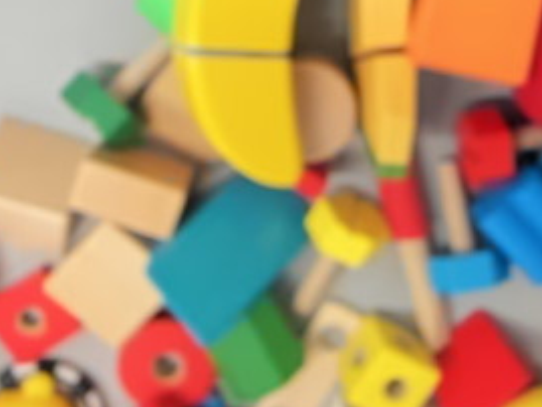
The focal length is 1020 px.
How much farther than the yellow toy banana at (258, 3) is the spot at (412, 242) from the camera? No need to be exact.
Answer:
Approx. 8 cm.
Estimate the distance that separates the spot at (297, 55) and the yellow toy banana at (258, 3). No need to be exact.
Answer:
Approx. 8 cm.
I want to know how far the spot at (196, 289) is from the camera. No need to be exact.
Answer:
Approx. 44 cm.
What's the depth to the spot at (530, 343)? No need to be exact.
Answer:
Approx. 49 cm.
Compute the norm of the vector from the spot at (412, 242) to the spot at (530, 343). No need to be exact.
Answer:
Approx. 9 cm.
